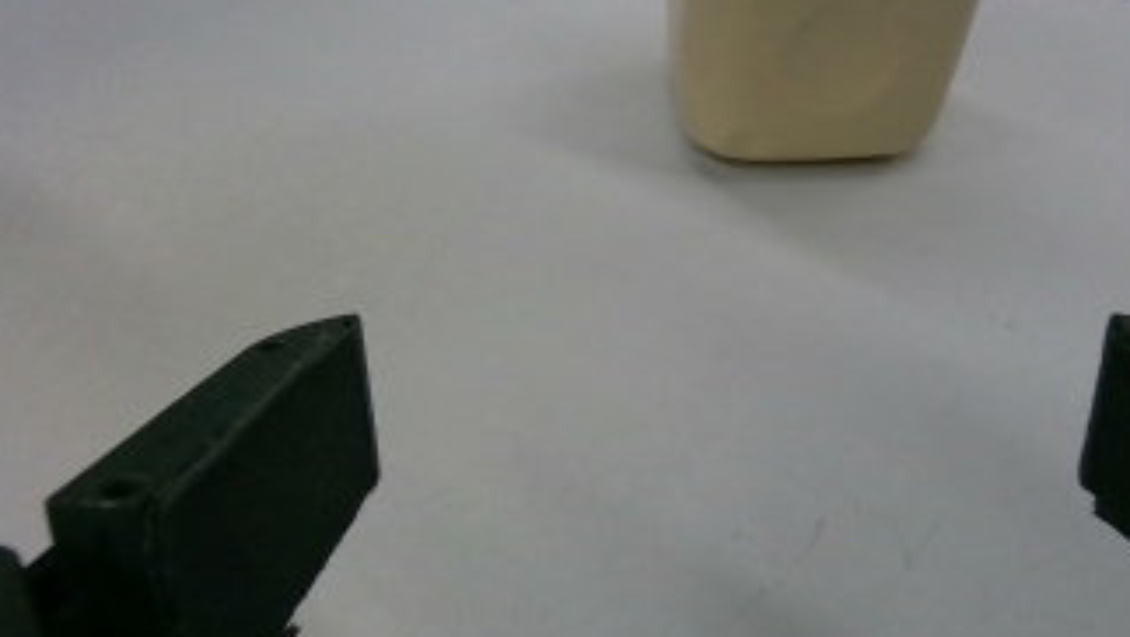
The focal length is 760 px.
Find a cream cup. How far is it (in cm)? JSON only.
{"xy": [830, 12], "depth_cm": 20.0}
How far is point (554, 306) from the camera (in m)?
0.198
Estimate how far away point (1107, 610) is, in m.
0.145
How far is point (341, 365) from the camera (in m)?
0.084
